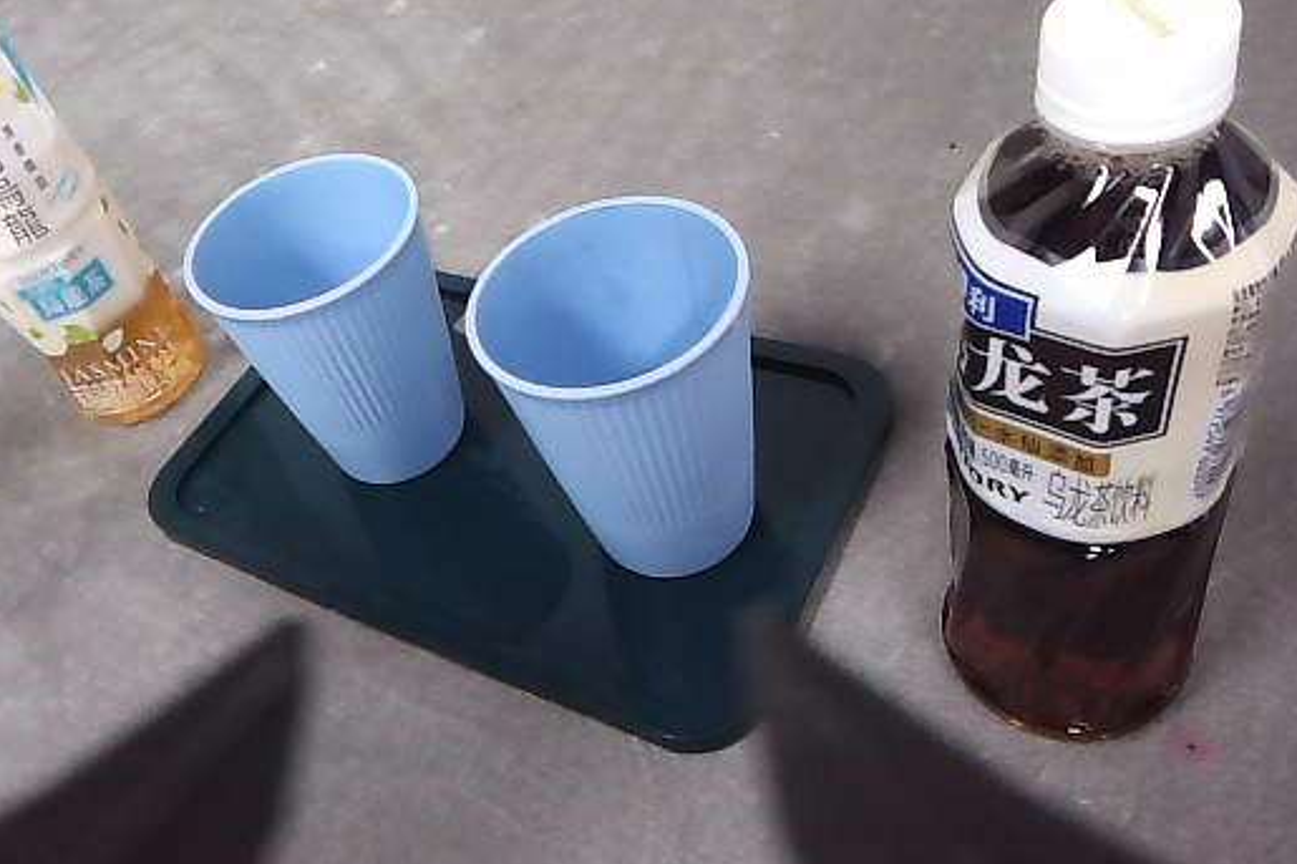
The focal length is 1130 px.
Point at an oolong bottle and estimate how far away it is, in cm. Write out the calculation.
Pixel: (1106, 356)
Opposite edges: (963, 313), (1251, 385)
Size in pixels = sqrt((1251 - 963)^2 + (385 - 313)^2) = 297 px
True size: about 5.6 cm
Depth = focal length * true size / size in pixels = 1130 * 5.6 / 297 = 21.3 cm
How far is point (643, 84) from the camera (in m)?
0.574
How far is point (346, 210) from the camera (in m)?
0.412
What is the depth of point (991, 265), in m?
0.216
